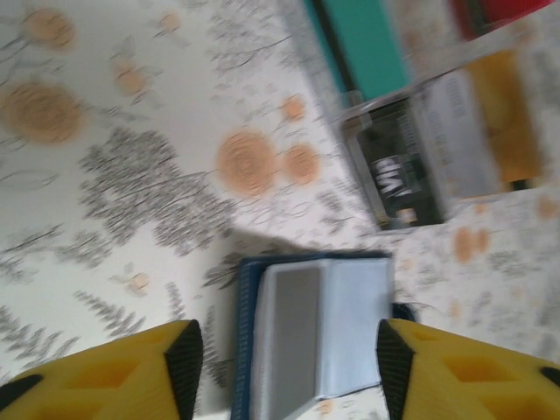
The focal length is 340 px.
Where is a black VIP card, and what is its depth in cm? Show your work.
Location: (389, 146)
Endpoints: (379, 108), (412, 226)
Apparent size = sqrt((412 - 379)^2 + (226 - 108)^2) = 123 px
Physical size: about 9.0 cm
Distance from the camera = focal length * physical size / apparent size = 340 * 9.0 / 123 = 24.9 cm
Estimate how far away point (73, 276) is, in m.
0.159
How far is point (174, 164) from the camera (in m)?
0.187
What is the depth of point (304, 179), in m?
0.237
